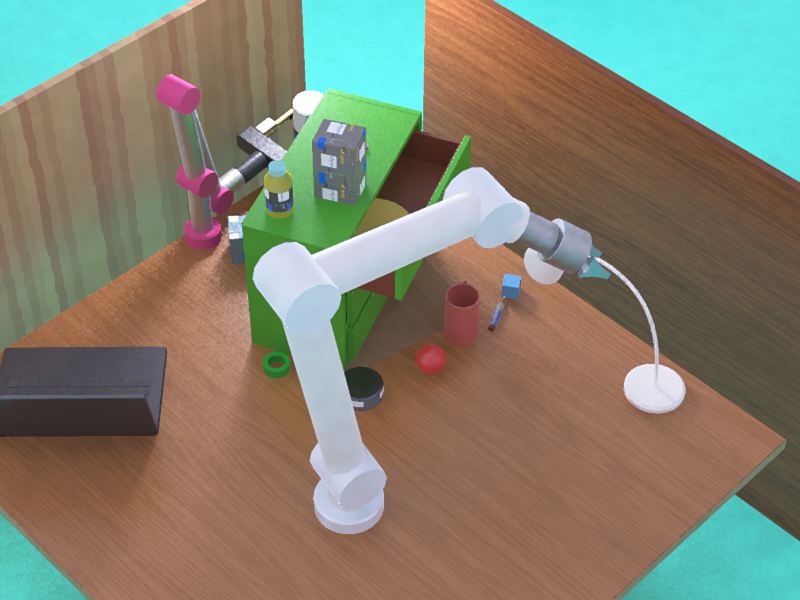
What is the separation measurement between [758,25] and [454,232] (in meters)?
2.506

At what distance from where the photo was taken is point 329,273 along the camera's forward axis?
2.494 meters

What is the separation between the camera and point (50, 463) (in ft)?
9.913

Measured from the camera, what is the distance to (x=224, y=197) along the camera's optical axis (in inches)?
133.48

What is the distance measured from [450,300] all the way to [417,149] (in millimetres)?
300

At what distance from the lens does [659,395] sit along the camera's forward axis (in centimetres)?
311.5

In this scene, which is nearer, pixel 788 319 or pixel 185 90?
pixel 185 90

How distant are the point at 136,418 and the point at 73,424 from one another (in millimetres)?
120

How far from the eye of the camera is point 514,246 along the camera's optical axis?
3.859 meters

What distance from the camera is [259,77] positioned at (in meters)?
3.534

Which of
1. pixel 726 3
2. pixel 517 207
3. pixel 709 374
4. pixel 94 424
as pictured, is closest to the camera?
pixel 517 207

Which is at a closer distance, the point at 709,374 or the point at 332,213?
the point at 332,213

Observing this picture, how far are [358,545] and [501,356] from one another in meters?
0.510

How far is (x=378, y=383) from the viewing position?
3109mm

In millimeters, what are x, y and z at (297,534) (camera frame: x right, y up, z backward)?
(-178, -408, -2918)

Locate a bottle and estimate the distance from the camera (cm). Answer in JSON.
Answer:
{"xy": [278, 190], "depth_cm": 295.4}

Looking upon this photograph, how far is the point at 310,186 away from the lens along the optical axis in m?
3.062

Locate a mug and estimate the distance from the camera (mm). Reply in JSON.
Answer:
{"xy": [462, 314], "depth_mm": 3156}

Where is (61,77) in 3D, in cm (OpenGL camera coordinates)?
(-62.9, 41.4, -312.2)
